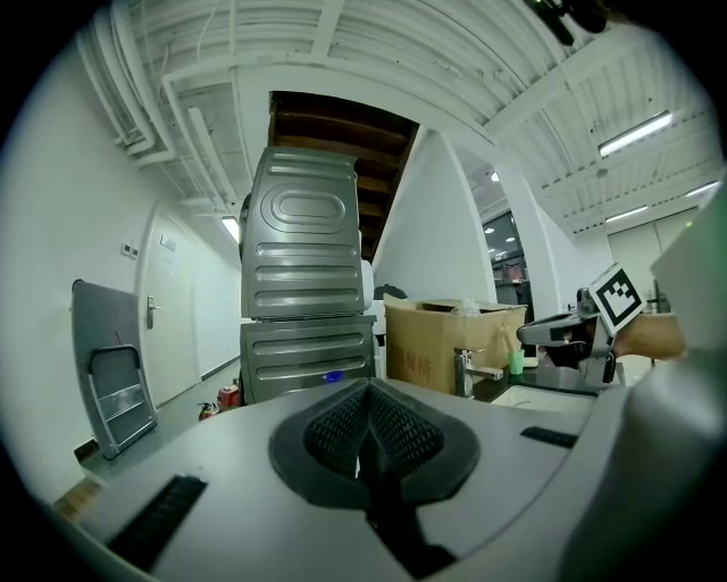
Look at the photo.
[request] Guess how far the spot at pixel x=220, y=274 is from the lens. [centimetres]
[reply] It's roughly 261.2 centimetres from the lens.
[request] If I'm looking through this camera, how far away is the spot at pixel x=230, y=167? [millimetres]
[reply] It's about 1367 millimetres away.
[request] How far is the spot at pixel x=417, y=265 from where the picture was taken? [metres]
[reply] The spot at pixel x=417, y=265 sits about 1.587 metres away.
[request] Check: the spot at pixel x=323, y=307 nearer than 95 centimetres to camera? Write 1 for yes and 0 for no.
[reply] 1
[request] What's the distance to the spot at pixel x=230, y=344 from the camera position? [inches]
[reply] 108.9 inches.
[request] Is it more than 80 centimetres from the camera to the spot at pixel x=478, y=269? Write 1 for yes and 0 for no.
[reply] 1
